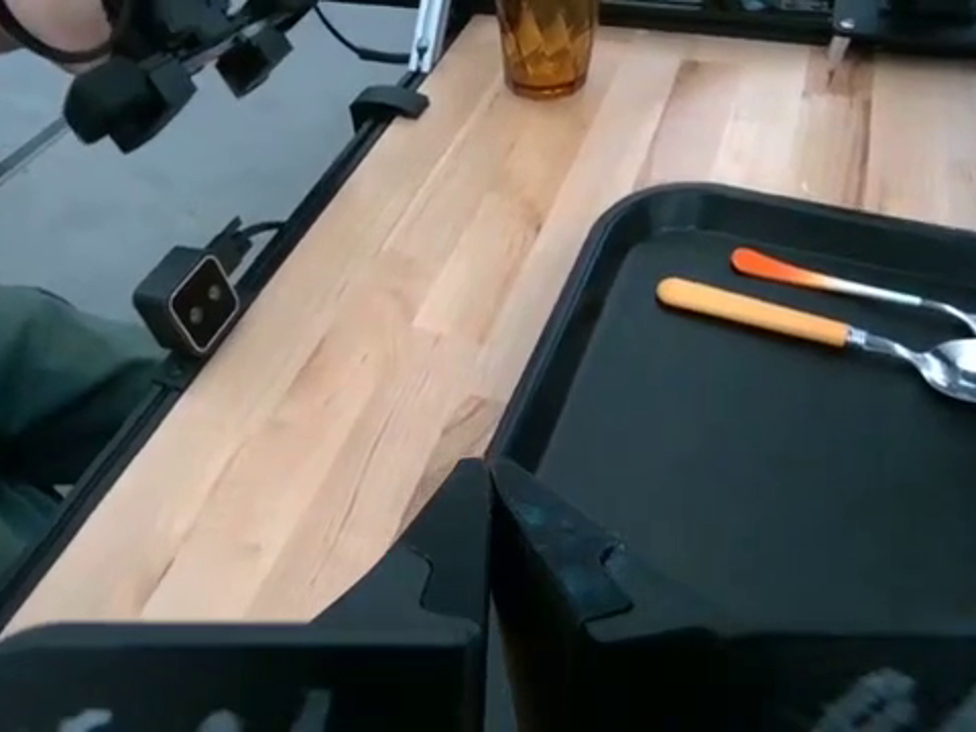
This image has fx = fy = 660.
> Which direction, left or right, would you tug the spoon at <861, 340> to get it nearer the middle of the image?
left
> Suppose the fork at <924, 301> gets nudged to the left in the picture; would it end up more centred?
yes
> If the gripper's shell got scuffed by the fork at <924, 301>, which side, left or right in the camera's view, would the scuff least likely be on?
left
